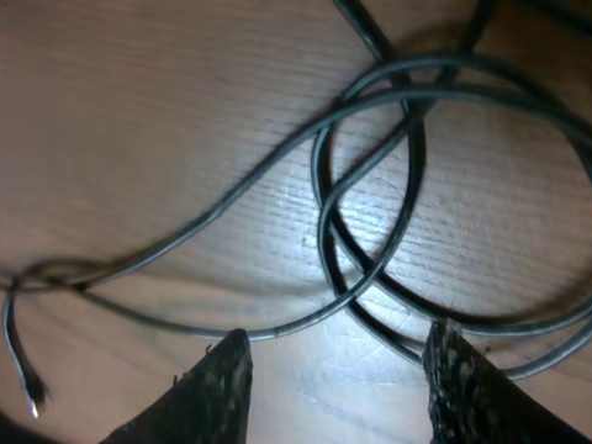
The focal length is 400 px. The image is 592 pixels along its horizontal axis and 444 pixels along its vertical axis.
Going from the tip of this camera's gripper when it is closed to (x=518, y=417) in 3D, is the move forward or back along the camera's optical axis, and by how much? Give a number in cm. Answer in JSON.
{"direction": "back", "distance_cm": 3.8}

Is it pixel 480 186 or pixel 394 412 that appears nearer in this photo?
pixel 480 186

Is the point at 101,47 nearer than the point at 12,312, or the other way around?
the point at 101,47

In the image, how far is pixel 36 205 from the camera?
230mm

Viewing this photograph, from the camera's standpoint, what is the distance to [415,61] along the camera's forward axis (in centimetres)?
12.9

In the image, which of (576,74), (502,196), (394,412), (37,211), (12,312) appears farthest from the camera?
(12,312)

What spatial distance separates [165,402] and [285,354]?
5.86 inches

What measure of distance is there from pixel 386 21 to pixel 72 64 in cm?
13.8

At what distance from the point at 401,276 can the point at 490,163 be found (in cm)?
5.9

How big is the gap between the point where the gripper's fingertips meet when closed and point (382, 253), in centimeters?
7.8

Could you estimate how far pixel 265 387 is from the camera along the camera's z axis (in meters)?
0.227

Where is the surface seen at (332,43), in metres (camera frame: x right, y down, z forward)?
(0.013, -0.063, 0.140)

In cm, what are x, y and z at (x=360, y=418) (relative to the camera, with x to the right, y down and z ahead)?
(3.5, 10.5, 21.2)

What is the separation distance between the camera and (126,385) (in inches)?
10.79

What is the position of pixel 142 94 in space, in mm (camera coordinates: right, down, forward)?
(-65, -55, 176)

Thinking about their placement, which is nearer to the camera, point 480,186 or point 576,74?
point 576,74

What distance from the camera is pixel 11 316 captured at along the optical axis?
28.5cm

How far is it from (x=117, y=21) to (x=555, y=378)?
23.5 centimetres

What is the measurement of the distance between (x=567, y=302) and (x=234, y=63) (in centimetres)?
15.9

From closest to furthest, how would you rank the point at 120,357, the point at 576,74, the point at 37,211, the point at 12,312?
the point at 576,74 < the point at 37,211 < the point at 120,357 < the point at 12,312

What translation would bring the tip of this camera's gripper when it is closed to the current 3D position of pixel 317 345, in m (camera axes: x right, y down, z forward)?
(0.003, 0.028, 0.106)

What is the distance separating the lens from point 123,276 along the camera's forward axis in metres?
0.229

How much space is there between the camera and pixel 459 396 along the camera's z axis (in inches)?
2.57

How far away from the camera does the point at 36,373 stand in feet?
1.006

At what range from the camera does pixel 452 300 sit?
0.537ft

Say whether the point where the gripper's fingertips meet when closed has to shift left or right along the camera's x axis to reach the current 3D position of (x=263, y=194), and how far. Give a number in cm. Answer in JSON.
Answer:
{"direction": "left", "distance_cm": 2.2}

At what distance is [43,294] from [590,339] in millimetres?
295
